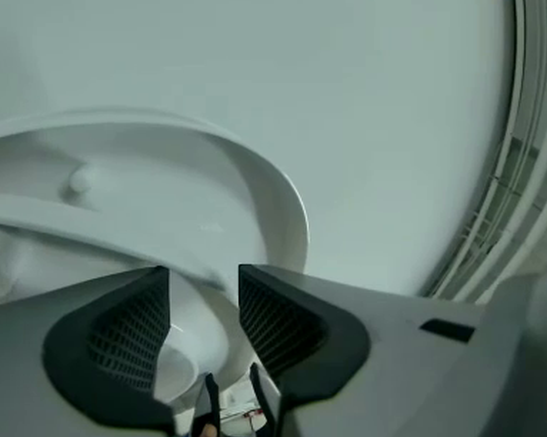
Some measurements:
The camera sees the spot at pixel 190,43 at a depth of 0.238 m.
Comparing the spot at pixel 92,73 and the spot at pixel 314,19, the smaller distance from the camera belongs to the spot at pixel 92,73.
The range from the camera to the spot at pixel 324,42 is 0.337 m.
In the comparison between the spot at pixel 152,174 and the spot at pixel 396,140, the closer to the camera is the spot at pixel 152,174.
Taking depth into account, the spot at pixel 314,19 and the spot at pixel 324,42 are 0.048 m apart.
